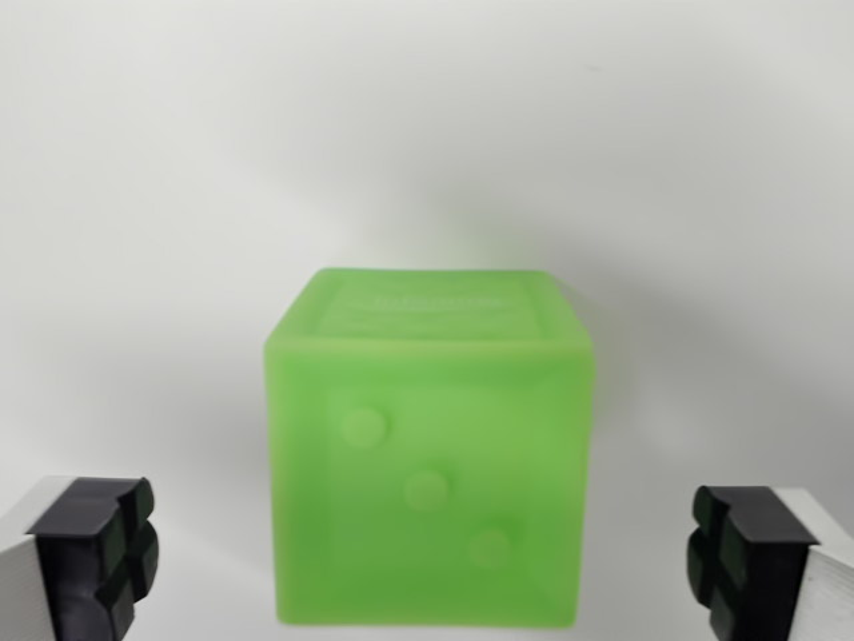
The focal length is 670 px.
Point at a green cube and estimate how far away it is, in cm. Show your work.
Pixel: (429, 393)
Opposite edges: (270, 446), (588, 449)
Apparent size = √((588 − 270)² + (449 − 446)²) = 318 px
Physical size ≈ 5.1 cm
Depth = focal length × physical size ÷ apparent size = 670 × 5.1 ÷ 318 = 10.7 cm
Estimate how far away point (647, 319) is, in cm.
15.9
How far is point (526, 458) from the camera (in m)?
0.11
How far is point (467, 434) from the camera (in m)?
0.11
